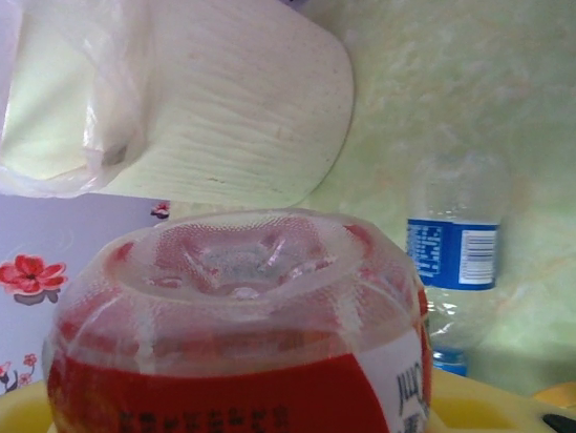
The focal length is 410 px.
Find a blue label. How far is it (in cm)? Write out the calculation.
Position in the image: (453, 255)
Endpoints: (449, 288), (453, 223)
Size in the image = √((453 − 449)² + (288 − 223)²) = 65 px
Physical size ≈ 4.1 cm
Depth = focal length × physical size / size in the image = 410 × 4.1 / 65 = 25.9 cm
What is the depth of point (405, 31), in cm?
37.3
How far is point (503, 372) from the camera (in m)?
0.268
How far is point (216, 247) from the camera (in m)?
0.092
